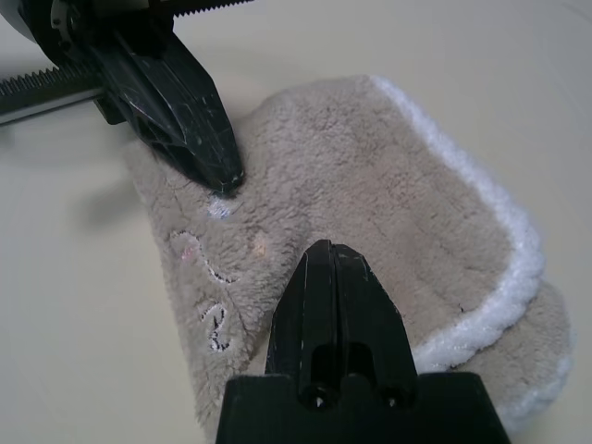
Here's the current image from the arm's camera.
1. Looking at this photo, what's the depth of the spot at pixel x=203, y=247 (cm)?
12.2 centimeters
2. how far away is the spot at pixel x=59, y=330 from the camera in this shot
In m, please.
0.145 meters
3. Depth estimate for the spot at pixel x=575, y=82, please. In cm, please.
27.7 centimeters
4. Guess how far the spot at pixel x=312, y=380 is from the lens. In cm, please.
6.9 centimeters
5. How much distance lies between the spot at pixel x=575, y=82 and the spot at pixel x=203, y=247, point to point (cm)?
31.4 centimeters
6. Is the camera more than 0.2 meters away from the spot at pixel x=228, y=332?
nope
